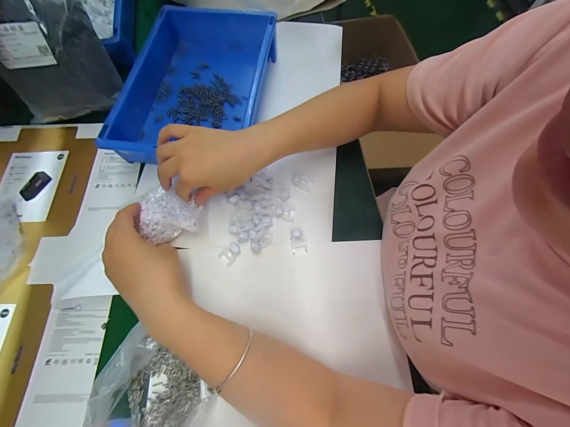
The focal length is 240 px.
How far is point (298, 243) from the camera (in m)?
0.337
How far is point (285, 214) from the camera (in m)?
0.351
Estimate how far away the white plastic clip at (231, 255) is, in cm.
33.6
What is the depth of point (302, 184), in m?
0.370
